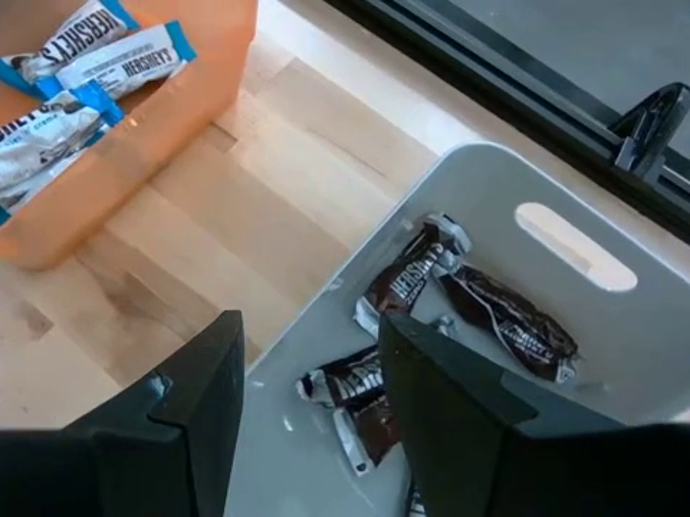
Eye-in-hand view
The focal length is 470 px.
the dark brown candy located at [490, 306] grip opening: 2.4 cm
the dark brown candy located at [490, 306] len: 7.5 cm
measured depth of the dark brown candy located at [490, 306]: 23.3 cm
